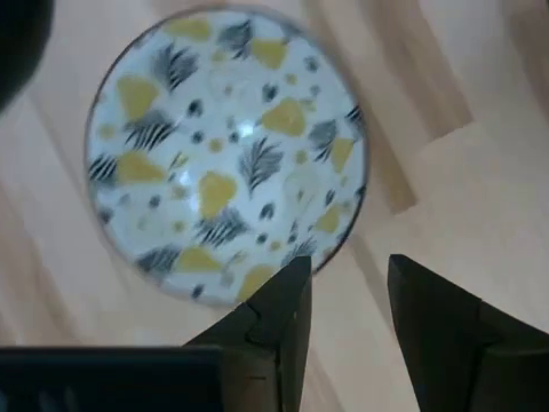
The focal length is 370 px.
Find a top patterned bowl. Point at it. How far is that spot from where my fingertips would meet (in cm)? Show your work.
Where the fingertips would meet: pixel (353, 274), depth ≈ 11.0 cm
Top patterned bowl: pixel (227, 153), depth ≈ 20.2 cm
Ahead = object depth − fingertip depth = 20.2 − 11.0 = 9.2 cm
Right of the fingertips ≈ -6.0 cm
Down from the fingertips ≈ -5.0 cm
Straight-line distance = √(ahead² + right² + down²) = √(9.2² + (-6.0)² + (-5.0)²) = 12.1 cm
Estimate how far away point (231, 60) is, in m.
0.170
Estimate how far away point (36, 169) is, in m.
0.230
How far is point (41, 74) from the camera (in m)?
0.225
